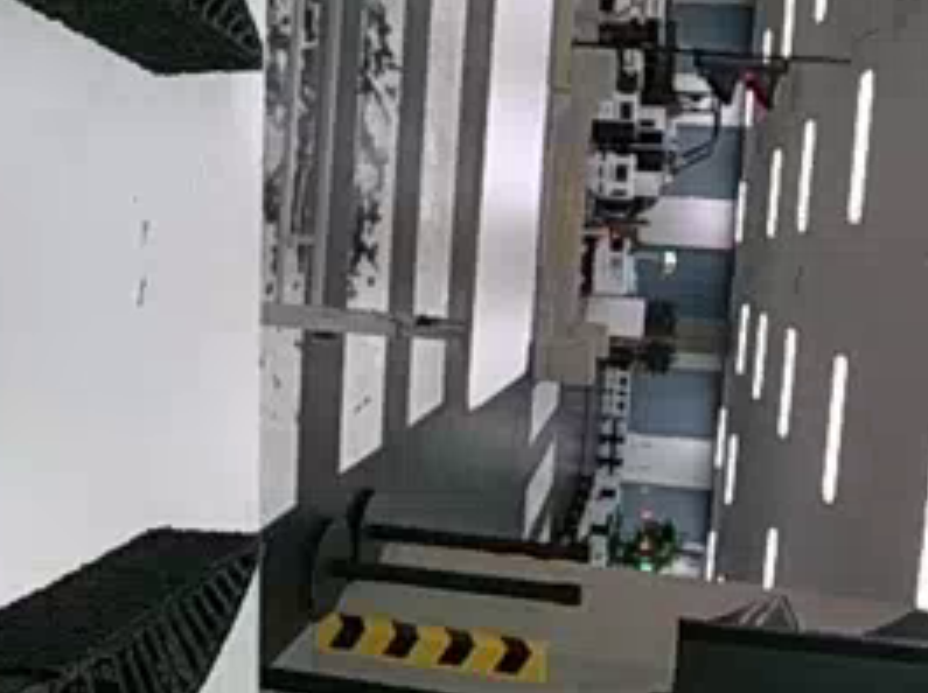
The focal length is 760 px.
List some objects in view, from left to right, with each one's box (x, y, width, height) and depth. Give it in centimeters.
yellow black striped barrier: [315, 612, 235, 70], 255.2 cm
ceiling light: [823, 354, 24, 150], 651.8 cm
ceiling light: [847, 70, 28, 154], 631.0 cm

